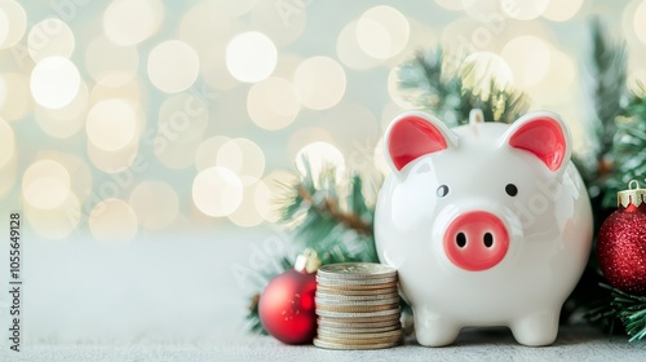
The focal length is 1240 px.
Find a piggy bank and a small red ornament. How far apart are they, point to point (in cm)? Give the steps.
Piggy bank: at (483, 224), depth: about 38.1 cm
Small red ornament: at (292, 301), depth: about 40.4 cm
Offset in the image plane: about 6.5 cm
Depth offset = 40.4 - 38.1 = 2.3 cm
Distance = sqrt(offset in the image plane^2 + depth offset^2) = sqrt(6.5^2 + 2.3^2) = 6.9 cm
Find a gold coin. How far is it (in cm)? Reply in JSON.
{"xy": [354, 347], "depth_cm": 39.5}
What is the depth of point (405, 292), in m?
0.404
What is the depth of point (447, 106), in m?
0.447
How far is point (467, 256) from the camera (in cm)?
38.2
